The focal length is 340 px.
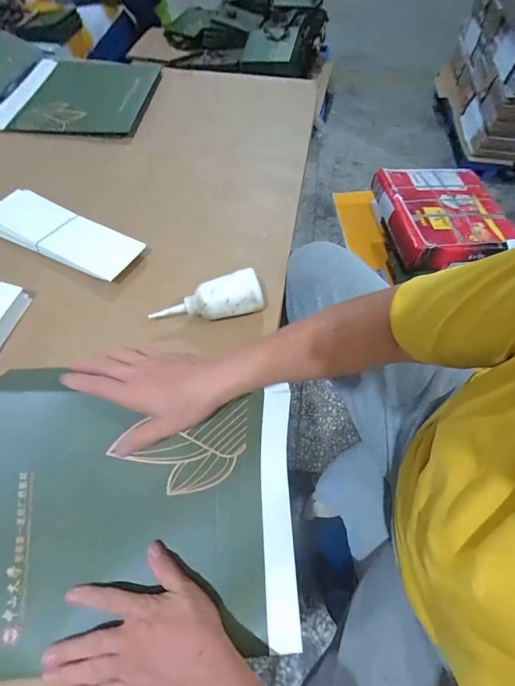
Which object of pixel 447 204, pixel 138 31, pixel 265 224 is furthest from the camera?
pixel 138 31

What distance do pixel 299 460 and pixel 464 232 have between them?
3.223ft

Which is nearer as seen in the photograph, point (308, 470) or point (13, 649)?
point (13, 649)

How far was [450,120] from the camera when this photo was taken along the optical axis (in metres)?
1.88

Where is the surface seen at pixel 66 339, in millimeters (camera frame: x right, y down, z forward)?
(-283, -3, 526)

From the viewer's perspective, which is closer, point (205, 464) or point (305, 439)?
point (205, 464)

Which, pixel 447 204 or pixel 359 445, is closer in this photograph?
pixel 359 445

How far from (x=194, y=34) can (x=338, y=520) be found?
233.6 centimetres

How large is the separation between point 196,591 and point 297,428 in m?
0.81

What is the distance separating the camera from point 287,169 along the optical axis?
68.7cm

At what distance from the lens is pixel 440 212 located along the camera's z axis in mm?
1247

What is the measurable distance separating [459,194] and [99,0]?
204.6cm

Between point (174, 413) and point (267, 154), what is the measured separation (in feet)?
1.86

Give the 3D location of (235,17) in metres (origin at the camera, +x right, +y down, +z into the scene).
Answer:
(-0.097, -1.527, 1.656)

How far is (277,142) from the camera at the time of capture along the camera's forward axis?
670 mm

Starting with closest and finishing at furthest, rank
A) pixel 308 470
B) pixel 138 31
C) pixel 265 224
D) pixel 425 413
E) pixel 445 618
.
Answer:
pixel 445 618 < pixel 425 413 < pixel 265 224 < pixel 308 470 < pixel 138 31

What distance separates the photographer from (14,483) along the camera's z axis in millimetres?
353

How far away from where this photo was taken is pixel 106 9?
72.76 inches

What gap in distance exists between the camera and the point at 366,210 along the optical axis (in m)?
1.67

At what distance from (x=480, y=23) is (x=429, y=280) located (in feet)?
8.57

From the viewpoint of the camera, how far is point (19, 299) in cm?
54.3

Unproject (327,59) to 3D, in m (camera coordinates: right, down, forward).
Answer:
(0.434, -1.729, 2.123)

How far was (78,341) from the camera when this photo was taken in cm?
52.5
